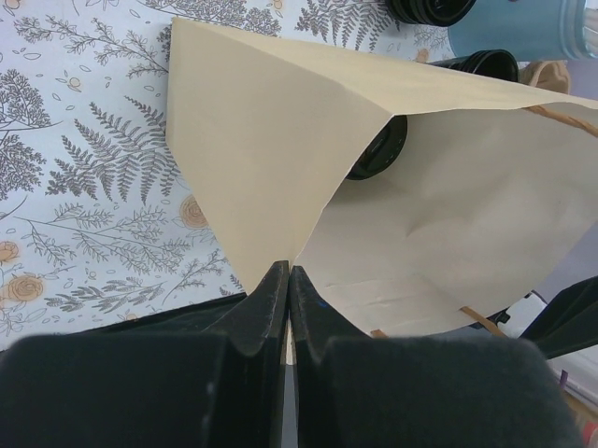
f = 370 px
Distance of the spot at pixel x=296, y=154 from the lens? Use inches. 5.6 in.
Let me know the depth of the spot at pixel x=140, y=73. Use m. 0.324 m.
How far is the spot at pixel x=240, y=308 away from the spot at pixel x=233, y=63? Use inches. 5.7 in.
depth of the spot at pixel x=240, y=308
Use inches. 3.7 in.
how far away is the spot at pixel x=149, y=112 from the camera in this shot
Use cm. 33.8 cm.
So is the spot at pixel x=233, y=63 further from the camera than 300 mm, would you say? Nope.
